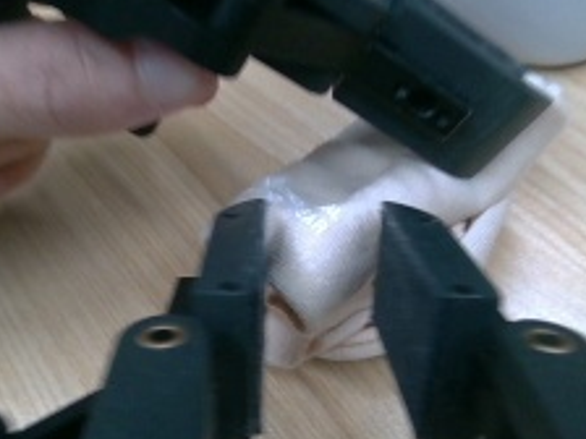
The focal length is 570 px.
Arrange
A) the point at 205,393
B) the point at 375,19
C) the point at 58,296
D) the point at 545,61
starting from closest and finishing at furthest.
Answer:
the point at 205,393 → the point at 375,19 → the point at 58,296 → the point at 545,61

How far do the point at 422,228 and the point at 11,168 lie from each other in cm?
10.7

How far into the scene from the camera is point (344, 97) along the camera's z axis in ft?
0.37

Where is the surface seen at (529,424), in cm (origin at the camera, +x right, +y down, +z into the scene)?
(2.5, 2.2, 6.1)

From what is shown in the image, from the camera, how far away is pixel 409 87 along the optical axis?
11.1 centimetres

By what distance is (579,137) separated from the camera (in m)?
0.17

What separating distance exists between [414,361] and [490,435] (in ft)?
0.04

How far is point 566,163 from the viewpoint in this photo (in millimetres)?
165

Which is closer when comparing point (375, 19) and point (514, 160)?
point (375, 19)

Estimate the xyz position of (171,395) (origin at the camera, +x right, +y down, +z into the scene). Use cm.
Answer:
(-1.3, 1.9, 5.9)

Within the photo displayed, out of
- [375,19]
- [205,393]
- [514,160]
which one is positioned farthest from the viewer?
[514,160]

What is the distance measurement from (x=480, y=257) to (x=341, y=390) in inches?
1.78

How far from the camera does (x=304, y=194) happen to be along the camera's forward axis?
0.10 m

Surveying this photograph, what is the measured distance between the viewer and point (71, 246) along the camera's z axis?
0.552 feet

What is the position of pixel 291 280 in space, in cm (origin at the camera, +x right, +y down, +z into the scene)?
(0.0, 1.1, 9.8)

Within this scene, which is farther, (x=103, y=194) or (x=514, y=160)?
(x=103, y=194)

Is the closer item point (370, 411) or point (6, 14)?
point (6, 14)

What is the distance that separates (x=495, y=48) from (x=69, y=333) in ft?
0.41

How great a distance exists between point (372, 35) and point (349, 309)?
1.98 inches

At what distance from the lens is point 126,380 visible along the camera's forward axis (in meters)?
0.06

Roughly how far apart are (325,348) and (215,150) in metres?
0.08

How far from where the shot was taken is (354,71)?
10.9 cm

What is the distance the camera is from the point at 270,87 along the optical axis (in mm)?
198
